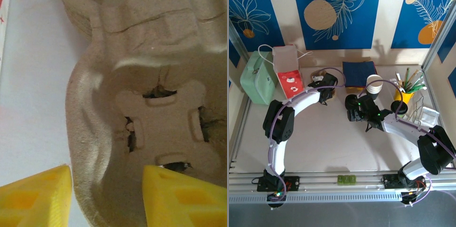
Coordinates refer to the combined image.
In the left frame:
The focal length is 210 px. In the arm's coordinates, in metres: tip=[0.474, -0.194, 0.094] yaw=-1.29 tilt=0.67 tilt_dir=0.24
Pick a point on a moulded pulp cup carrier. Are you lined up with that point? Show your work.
Moulded pulp cup carrier: at (167, 103)
Going straight down, the gripper lands at: (106, 175)
Gap right in the image: about 0.040 m
Gap up in the image: about 0.039 m
Image right, in the arm's axes = (cos(yaw), sin(yaw)) = (cos(-1.29), sin(-1.29)) = (0.277, -0.961)
Image up, in the arm's axes = (-sin(yaw), cos(yaw)) = (0.961, 0.277)
Move = gap right * image right + gap up * image up = 0.040 * (0.277, -0.961) + 0.039 * (0.961, 0.277) = (0.049, -0.028) m
Target = tip + move = (0.474, -0.194) + (0.049, -0.028) = (0.523, -0.222) m
Length of the move = sqrt(0.049^2 + (-0.028)^2) = 0.056 m
Lined up (within 0.02 m)? 0.056 >= 0.02, so no
